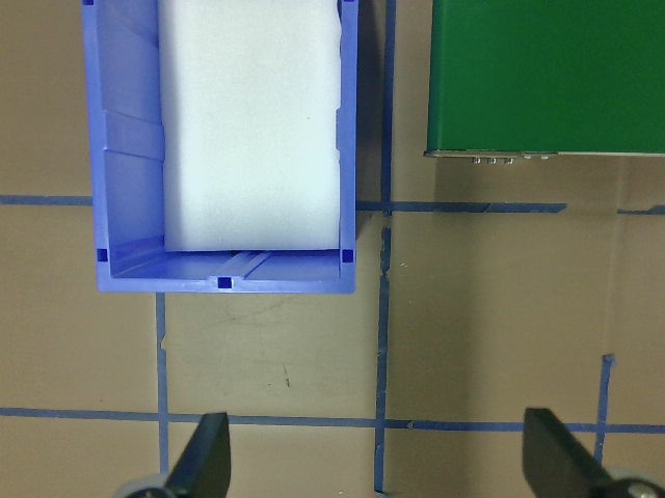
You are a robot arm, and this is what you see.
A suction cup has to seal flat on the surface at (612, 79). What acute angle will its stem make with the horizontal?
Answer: 88 degrees
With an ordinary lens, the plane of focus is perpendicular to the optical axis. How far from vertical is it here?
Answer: 82 degrees
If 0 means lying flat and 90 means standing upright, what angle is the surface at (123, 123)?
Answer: 88 degrees
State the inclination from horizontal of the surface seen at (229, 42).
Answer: 2 degrees
